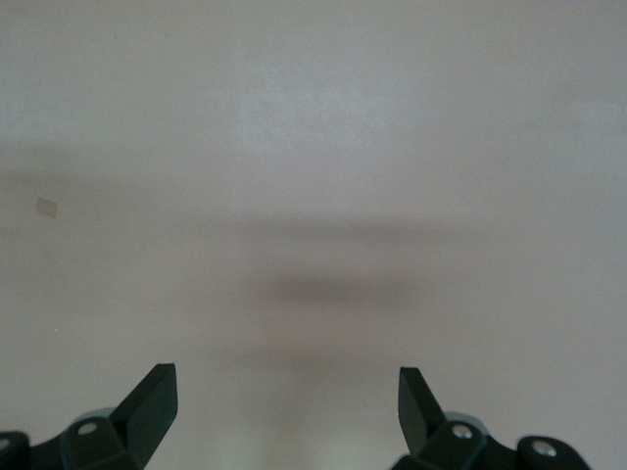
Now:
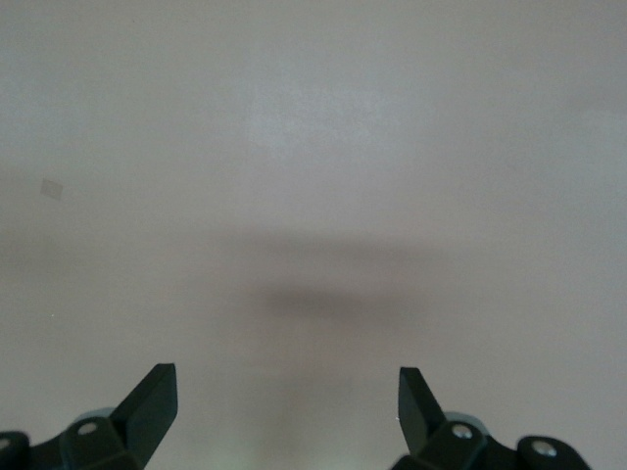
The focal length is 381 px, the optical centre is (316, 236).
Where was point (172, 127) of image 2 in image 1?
[161, 140]
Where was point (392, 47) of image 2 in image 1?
[374, 49]
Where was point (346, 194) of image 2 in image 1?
[336, 198]
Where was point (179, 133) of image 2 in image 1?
[168, 146]
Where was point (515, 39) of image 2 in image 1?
[498, 34]
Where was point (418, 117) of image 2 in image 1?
[404, 118]
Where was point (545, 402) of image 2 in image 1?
[543, 392]
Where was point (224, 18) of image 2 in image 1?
[205, 28]
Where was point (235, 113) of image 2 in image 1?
[222, 123]
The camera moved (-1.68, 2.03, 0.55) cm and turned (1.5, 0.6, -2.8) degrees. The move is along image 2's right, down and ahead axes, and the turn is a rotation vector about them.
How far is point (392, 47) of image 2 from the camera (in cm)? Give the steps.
In image 1: (374, 49)
Lens distortion: small
Without the rotation = (374, 49) rotated by (-1.5, -0.6, 2.8) degrees = (378, 64)
Shift in y = 64 − 47 = 17 px
Pixels from centre = 64 − 236 = -172 px
Depth = (focal length × move down − pixels from centre × move ahead) ÷ shift = (381 × 2.03 − (-172) × 0.55) ÷ 17 = (773.43 − (-94.6)) ÷ 17 = 868.03 ÷ 17 = 51.1 cm
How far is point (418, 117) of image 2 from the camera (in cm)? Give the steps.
In image 1: (404, 118)
Lens distortion: small
Without the rotation = (404, 118) rotated by (-1.5, -0.6, 2.8) degrees = (405, 133)
Shift in y = 133 − 117 = 16 px
Pixels from centre = 133 − 236 = -103 px
Depth = (focal length × move down − pixels from centre × move ahead) ÷ shift = (381 × 2.03 − (-103) × 0.55) ÷ 16 = (773.43 − (-56.65)) ÷ 16 = 830.08 ÷ 16 = 51.9 cm
